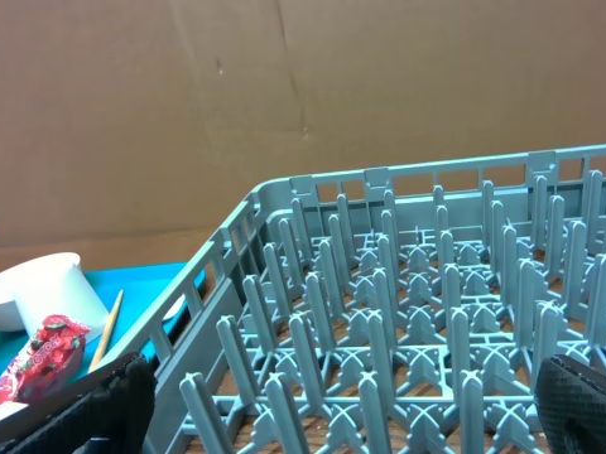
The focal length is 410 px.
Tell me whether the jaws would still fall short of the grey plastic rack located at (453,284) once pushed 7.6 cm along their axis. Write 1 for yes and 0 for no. 1
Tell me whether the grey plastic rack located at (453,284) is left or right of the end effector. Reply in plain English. Right, judging by the image.
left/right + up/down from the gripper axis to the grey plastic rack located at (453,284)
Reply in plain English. Shift 7.9 cm right and 9.5 cm down.
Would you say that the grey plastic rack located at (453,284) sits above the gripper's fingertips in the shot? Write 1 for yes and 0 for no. 1.
